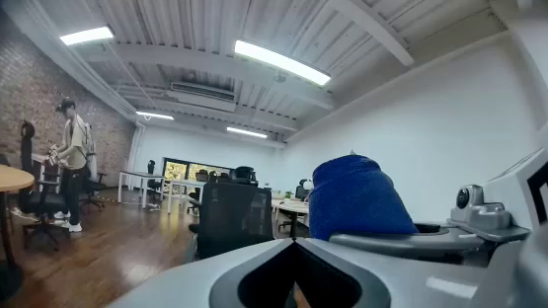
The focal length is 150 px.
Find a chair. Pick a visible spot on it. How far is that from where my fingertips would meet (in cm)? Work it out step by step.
Where the fingertips would meet: at (300, 235), depth ≈ 11.0 cm
Chair: at (234, 214), depth ≈ 93.3 cm
Ahead = object depth − fingertip depth = 93.3 − 11.0 = 82.3 cm
Right of the fingertips ≈ -38.0 cm
Down from the fingertips ≈ 26.5 cm
Distance = √(ahead² + right² + down²) = √(82.3² + (-38.0)² + 26.5²) = 94.4 cm
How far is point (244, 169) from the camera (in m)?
1.466
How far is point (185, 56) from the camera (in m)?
1.807
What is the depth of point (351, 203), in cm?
10.1
